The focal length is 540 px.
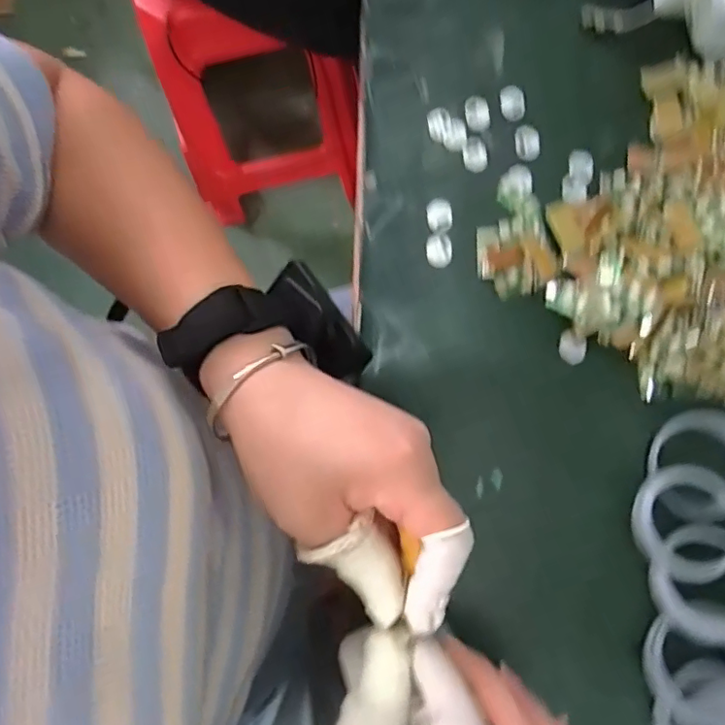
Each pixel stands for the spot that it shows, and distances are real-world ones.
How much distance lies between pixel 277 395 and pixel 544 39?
376mm

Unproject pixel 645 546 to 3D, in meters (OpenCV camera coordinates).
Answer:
(0.166, 0.108, 0.306)

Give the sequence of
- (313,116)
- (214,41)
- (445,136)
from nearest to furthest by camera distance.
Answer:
1. (445,136)
2. (214,41)
3. (313,116)

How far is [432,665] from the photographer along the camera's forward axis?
222mm

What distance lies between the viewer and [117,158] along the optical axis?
291mm

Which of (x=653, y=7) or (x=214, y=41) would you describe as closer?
(x=653, y=7)

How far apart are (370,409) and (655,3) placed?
376 millimetres

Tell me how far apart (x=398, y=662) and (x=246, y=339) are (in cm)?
15.3

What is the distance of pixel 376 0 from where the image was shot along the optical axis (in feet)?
1.350

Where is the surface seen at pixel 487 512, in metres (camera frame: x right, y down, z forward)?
(0.088, 0.105, 0.370)

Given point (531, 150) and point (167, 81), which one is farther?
point (167, 81)

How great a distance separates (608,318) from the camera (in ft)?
1.127

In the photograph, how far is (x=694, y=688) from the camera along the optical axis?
29.1 cm

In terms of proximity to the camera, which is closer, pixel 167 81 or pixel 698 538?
pixel 698 538

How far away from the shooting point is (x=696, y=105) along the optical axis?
15.20 inches

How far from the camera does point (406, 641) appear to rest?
0.745 feet

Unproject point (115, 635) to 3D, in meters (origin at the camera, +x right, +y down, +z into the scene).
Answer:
(-0.088, 0.097, 0.194)

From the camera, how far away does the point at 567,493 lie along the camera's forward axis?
355 millimetres

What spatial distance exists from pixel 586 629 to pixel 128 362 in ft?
1.000

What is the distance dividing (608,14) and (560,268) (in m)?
0.209

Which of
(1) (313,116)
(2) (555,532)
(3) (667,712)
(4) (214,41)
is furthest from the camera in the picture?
(1) (313,116)

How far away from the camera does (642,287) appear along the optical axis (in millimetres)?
332

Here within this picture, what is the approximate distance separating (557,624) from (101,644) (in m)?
0.266
